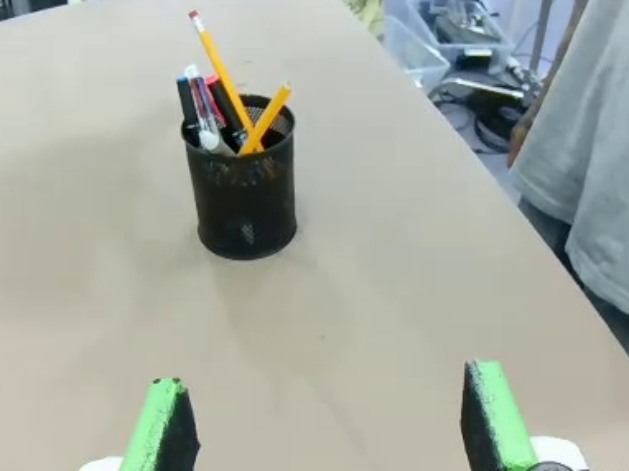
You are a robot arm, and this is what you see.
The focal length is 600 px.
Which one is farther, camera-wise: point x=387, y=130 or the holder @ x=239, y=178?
point x=387, y=130

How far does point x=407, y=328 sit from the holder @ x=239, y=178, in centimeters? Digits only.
15.4

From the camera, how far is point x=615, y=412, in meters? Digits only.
0.351

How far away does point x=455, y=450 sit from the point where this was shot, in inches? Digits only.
13.3

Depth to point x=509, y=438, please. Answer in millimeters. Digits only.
106

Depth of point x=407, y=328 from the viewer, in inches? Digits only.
16.0

